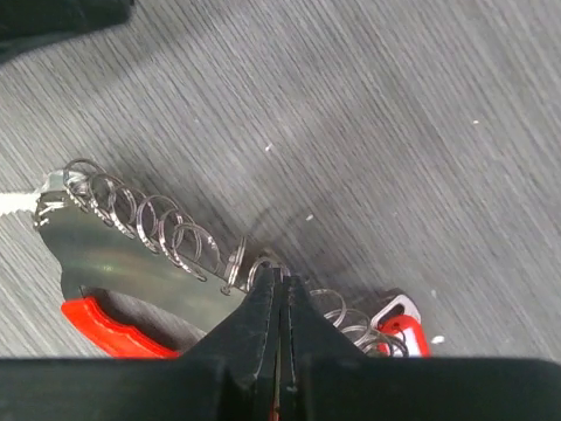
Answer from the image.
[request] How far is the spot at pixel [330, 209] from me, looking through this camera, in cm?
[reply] Approximately 20 centimetres.
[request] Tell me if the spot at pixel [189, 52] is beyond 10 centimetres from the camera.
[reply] yep
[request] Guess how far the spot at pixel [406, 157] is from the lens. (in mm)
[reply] Somewhere near 190 millimetres.
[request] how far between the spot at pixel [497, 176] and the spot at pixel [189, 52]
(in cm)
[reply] Roughly 14 centimetres in a straight line.
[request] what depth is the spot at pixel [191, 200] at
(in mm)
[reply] It's about 201 millimetres away.
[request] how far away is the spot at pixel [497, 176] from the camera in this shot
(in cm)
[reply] The spot at pixel [497, 176] sits about 19 centimetres away.
